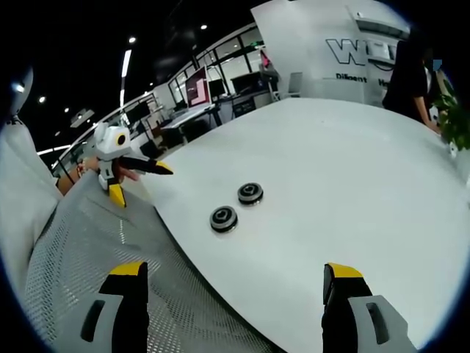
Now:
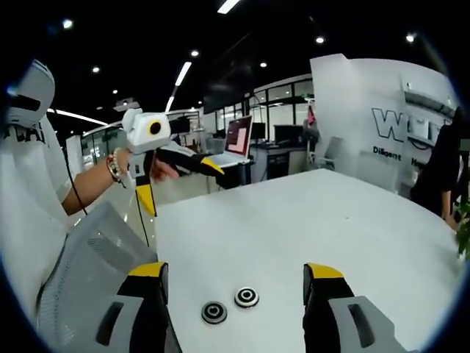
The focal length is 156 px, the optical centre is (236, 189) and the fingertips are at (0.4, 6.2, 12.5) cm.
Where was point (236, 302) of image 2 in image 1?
[241, 200]
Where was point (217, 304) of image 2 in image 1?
[224, 207]
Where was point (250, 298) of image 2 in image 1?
[253, 192]
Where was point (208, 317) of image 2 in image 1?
[218, 223]
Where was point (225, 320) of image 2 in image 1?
[235, 223]
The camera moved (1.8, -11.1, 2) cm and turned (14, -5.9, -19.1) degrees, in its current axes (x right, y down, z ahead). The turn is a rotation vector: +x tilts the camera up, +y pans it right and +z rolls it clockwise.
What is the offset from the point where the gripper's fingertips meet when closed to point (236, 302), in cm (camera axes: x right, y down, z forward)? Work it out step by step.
Same point in image 1: (241, 200)
Lens distortion: too large to triangulate
Depth by eye ≈ 21.7 cm
Right of the camera ≈ 0.1 cm
Down from the camera ≈ 19.4 cm
Offset = (right, down, depth) - fingertips = (0.1, 19.4, 21.7) - (0.4, 6.2, 12.5) = (-0.3, 13.2, 9.2) cm
Between the fingers? no
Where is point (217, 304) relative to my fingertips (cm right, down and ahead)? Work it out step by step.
Same point in image 1: (224, 207)
Lens distortion: too large to triangulate
Depth by eye ≈ 20.8 cm
Right of the camera ≈ -3.1 cm
Down from the camera ≈ 19.1 cm
Offset = (right, down, depth) - fingertips = (-3.1, 19.1, 20.8) - (0.4, 6.2, 12.5) = (-3.5, 12.9, 8.3) cm
Between the fingers? no
